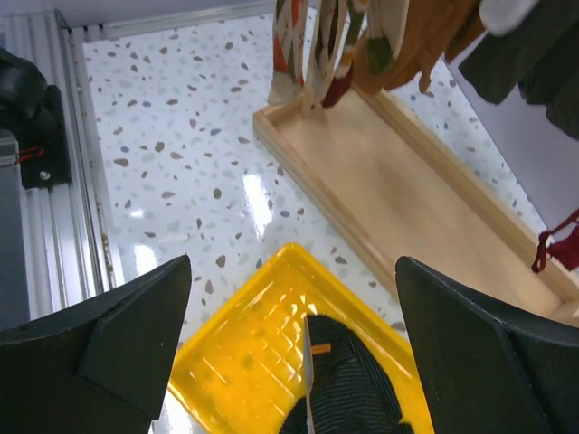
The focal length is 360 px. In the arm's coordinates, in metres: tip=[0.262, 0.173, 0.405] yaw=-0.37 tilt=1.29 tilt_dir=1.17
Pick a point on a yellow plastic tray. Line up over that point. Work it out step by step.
Yellow plastic tray: pixel (236, 375)
Spot straight below the gripper: (269, 343)
Offset right in the image ≈ -0.044 m
Offset up in the image ≈ -0.043 m
Image right, in the arm's axes = (cos(yaw), sin(yaw)) = (cos(-0.37), sin(-0.37)) = (0.932, -0.362)
Image up, in the arm's axes = (-sin(yaw), cos(yaw)) = (0.362, 0.932)
Move = offset right × image right + offset up × image up = -0.044 × (0.932, -0.362) + (-0.043) × (0.362, 0.932) = (-0.057, -0.024) m
Goal = tip + move = (0.262, 0.173) + (-0.057, -0.024) = (0.205, 0.149) m
Distance to move = √((-0.057)² + (-0.024)²) = 0.062 m
Lined up to begin with (within 0.02 m)? 0.062 ≥ 0.02, so no
